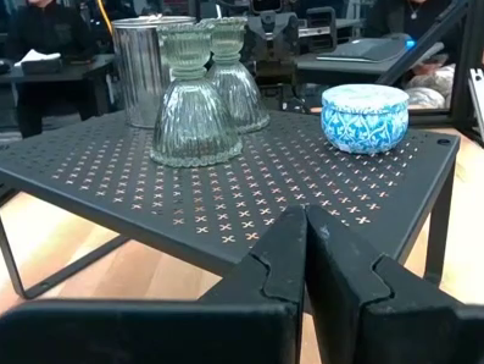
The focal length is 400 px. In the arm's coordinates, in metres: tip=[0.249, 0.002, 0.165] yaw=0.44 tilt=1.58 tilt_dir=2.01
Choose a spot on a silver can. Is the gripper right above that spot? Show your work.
Silver can: at (145, 77)
Going straight down, the gripper lands: below the image
Gap right in the image ≈ -0.114 m
Gap up in the image ≈ 0.251 m
Image right, in the arm's axes = (cos(yaw), sin(yaw)) = (cos(0.44), sin(0.44)) = (0.905, 0.426)
Image up, in the arm's axes = (-sin(yaw), cos(yaw)) = (-0.426, 0.905)
Move = gap right * image right + gap up * image up = -0.114 * (0.905, 0.426) + 0.251 * (-0.426, 0.905) = (-0.210, 0.179) m
Goal = tip + move = (0.249, 0.002) + (-0.210, 0.179) = (0.039, 0.181) m
Distance to move = sqrt((-0.210)^2 + 0.179^2) = 0.276 m
Lined up (within 0.02 m)? 0.276 >= 0.02, so no
